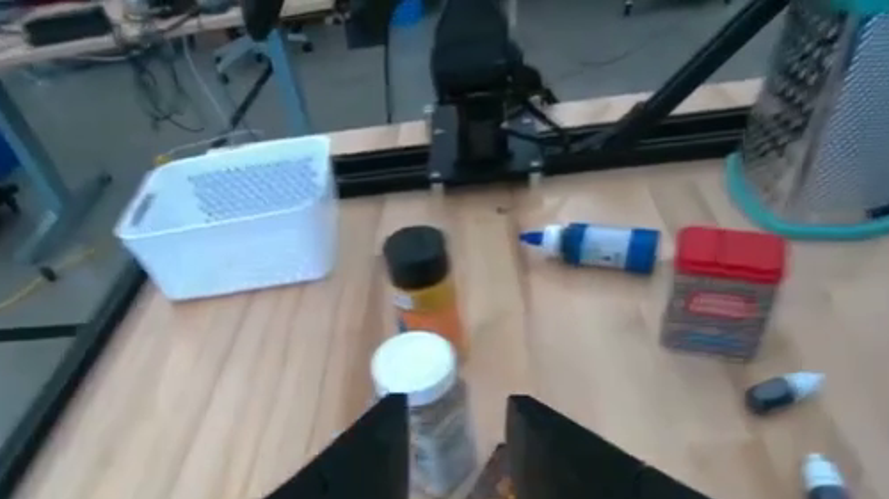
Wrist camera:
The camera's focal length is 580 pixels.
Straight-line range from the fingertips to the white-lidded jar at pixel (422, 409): twenty centimetres.
